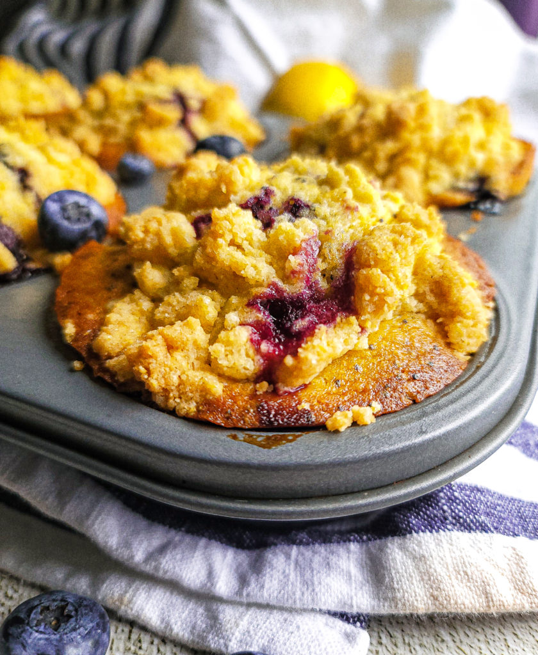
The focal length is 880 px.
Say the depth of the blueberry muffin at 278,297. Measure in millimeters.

Roughly 180 mm.

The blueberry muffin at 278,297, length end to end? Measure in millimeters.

91 mm or so.

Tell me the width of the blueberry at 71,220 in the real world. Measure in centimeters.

I'd say 1.5 cm.

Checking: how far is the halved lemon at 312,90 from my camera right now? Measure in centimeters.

37.6 cm or so.

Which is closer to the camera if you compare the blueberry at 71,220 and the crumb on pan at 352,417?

Should be the crumb on pan.

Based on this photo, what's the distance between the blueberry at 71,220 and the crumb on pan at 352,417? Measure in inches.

Estimated: 3.6 in.

